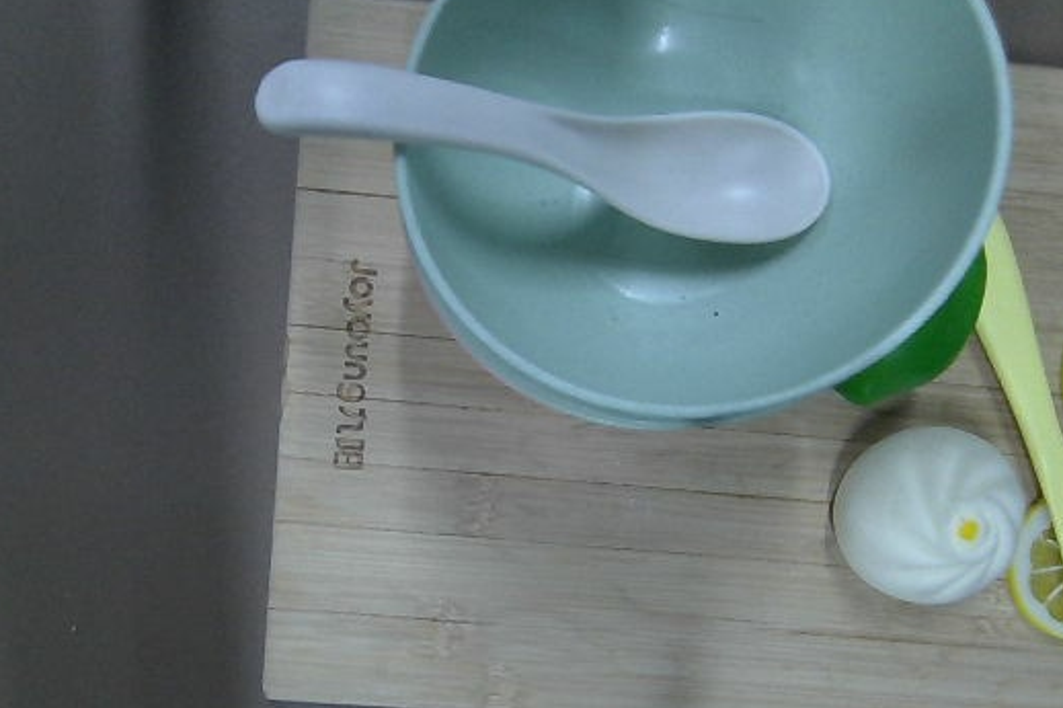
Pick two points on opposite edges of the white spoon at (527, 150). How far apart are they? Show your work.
Real size ≈ 15.0 cm
Edge pixels: (257, 115), (827, 189)
Size in pixels = √((827 − 257)² + (189 − 115)²) = 575 px
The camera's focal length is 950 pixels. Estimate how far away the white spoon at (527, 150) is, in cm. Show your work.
Distance = focal length × real size / size in pixels = 950 × 15.0 / 575 = 24.8 cm
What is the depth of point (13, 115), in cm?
31.8
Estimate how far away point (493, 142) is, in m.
0.226
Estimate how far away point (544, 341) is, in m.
0.244
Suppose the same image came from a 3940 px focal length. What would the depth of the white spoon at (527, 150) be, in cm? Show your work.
Distance = focal length × real size / size in pixels = 3940 × 15.0 / 575 = 102.8 cm
